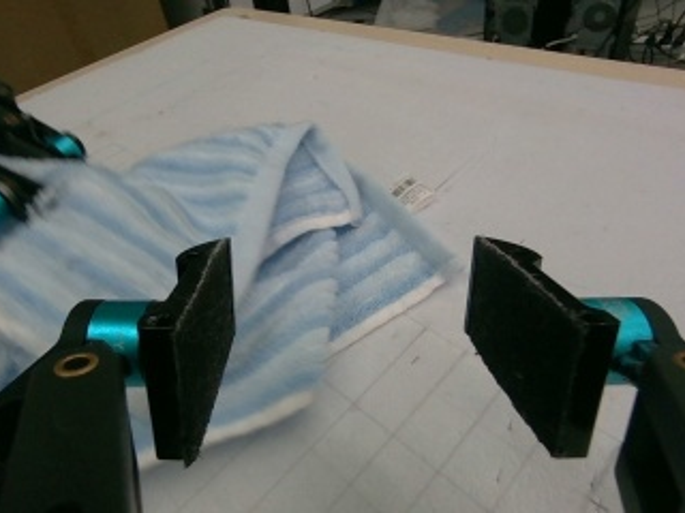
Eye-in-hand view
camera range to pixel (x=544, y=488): 6.1 in.
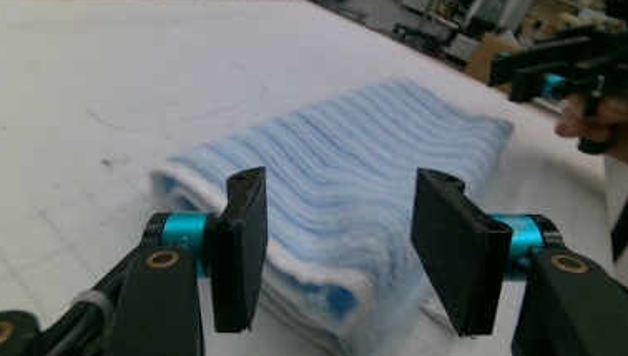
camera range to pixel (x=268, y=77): 12.9 in.
